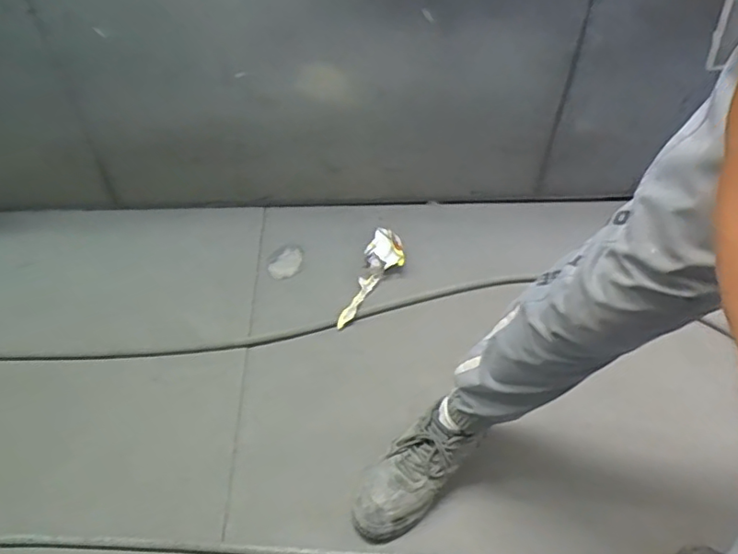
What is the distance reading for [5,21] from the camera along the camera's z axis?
2.904 ft

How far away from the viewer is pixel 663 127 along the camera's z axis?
3.755 feet

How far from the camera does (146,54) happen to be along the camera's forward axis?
948mm

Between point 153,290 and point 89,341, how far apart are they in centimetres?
16.2

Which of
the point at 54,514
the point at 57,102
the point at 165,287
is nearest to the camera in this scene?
the point at 54,514

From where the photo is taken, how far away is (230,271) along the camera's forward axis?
1.204 metres

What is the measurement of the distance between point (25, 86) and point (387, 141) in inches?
25.98

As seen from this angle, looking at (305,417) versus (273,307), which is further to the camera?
(273,307)

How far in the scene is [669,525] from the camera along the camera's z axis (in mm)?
870

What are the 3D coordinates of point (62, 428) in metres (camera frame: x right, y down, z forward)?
(-0.478, 0.236, 0.914)

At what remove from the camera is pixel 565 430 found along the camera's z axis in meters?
1.008

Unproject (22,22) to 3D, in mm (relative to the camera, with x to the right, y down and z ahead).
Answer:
(-522, -383, 884)

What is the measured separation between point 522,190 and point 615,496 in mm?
620

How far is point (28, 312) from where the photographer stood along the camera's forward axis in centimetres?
108.7

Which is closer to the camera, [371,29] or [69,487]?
[69,487]

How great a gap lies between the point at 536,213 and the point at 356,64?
0.488 meters

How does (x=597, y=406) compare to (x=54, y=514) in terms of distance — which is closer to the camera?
(x=54, y=514)

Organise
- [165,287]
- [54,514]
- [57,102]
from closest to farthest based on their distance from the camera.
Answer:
1. [54,514]
2. [57,102]
3. [165,287]

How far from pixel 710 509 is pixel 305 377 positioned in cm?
65.6

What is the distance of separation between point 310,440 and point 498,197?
0.677 metres

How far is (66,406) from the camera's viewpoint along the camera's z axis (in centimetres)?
93.4

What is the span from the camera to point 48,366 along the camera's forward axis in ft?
3.236

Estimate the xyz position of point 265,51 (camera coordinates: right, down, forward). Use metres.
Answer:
(-0.174, -0.379, 0.984)
